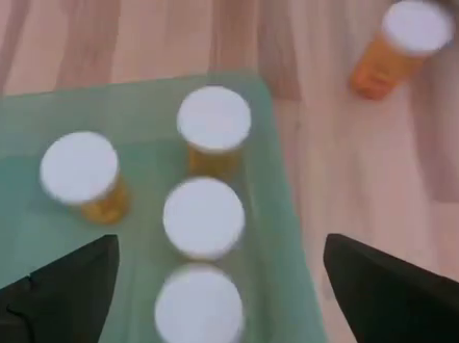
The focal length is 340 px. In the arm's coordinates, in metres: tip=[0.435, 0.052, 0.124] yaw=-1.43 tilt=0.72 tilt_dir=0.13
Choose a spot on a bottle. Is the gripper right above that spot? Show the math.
Bottle: at (197, 301)
Spot straight below the gripper: (211, 271)
Gap right in the picture ≈ -0.007 m
Gap up in the picture ≈ -0.015 m
Picture right, in the arm's axes = (cos(yaw), sin(yaw)) = (cos(-1.43), sin(-1.43)) = (0.140, -0.990)
Picture up, in the arm's axes = (-sin(yaw), cos(yaw)) = (0.990, 0.140)
Move = gap right × picture right + gap up × picture up = -0.007 × (0.140, -0.990) + (-0.015) × (0.990, 0.140) = (-0.016, 0.005) m
Goal = tip + move = (0.435, 0.052) + (-0.016, 0.005) = (0.419, 0.057) m
Distance to move = √((-0.016)² + 0.005²) = 0.017 m
Lined up (within 0.02 m)? 0.017 < 0.02, so yes
